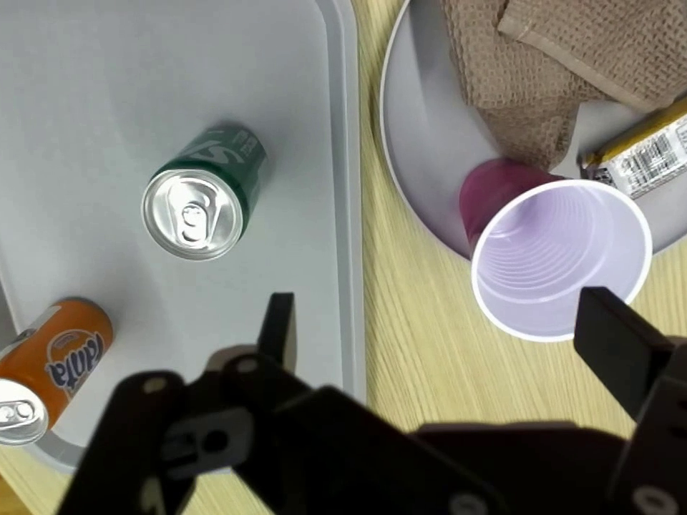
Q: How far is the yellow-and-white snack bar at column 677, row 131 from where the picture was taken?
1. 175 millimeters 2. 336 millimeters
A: 2. 336 millimeters
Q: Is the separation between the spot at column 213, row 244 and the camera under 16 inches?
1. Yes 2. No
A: 1. Yes
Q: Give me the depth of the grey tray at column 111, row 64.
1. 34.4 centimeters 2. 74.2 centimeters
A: 1. 34.4 centimeters
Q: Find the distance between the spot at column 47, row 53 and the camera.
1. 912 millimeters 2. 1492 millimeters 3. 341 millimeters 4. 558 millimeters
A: 3. 341 millimeters
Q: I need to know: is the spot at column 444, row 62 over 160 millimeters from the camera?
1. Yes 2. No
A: 1. Yes
